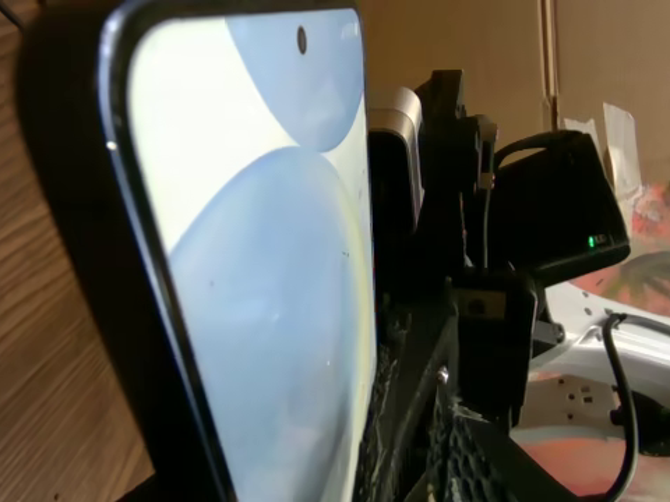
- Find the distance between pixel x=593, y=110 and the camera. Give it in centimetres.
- Pixel x=593, y=110 sits about 80.6 cm away.
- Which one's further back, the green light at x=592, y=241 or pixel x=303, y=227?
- The green light at x=592, y=241 is further away.
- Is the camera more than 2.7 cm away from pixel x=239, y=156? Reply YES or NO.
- YES
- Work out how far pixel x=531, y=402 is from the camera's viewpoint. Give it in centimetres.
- Its depth is about 42.9 cm.
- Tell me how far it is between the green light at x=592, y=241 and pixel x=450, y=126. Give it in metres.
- About 0.105 m.
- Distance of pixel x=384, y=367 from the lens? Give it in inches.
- It's 5.2 in away.
